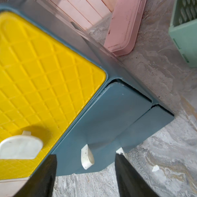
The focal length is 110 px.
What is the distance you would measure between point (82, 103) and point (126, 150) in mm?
155

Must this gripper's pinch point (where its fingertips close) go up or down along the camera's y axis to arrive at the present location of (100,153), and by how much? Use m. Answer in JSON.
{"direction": "down", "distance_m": 0.030}

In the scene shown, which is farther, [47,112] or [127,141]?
[127,141]

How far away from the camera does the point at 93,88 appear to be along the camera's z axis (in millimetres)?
87

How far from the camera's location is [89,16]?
18.78 inches

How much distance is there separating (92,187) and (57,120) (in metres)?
0.237

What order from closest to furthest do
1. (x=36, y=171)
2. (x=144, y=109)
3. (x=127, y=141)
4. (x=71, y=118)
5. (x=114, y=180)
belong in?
(x=36, y=171)
(x=71, y=118)
(x=144, y=109)
(x=127, y=141)
(x=114, y=180)

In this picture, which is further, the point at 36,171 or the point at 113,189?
the point at 113,189

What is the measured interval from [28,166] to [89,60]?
5.79 inches

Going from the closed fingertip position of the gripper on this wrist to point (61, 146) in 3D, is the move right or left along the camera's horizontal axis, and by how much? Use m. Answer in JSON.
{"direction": "left", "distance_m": 0.034}

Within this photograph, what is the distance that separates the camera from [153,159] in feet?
0.612

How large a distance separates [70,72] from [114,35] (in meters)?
0.276

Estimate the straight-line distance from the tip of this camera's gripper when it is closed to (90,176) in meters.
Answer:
0.216

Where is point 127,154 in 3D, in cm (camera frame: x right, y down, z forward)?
(5.4, 9.9, 21.8)

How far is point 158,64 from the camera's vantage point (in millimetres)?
224

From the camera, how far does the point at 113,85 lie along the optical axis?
8.9 cm

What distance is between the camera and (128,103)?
4.37 inches

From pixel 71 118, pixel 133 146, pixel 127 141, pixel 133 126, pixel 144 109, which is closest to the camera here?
pixel 71 118

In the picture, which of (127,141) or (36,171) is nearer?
(36,171)

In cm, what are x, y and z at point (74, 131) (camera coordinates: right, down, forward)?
(-2.6, 3.2, 11.4)

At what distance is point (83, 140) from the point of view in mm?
131

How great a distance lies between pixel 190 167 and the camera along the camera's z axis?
156 millimetres

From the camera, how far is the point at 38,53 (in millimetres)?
57

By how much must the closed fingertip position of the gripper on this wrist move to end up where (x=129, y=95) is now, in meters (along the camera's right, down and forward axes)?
(0.037, -0.052, 0.008)

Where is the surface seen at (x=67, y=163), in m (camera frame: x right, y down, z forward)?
(-0.047, 0.090, 0.159)

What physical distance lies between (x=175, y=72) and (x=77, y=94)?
18.7 cm

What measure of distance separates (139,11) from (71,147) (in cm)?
31.6
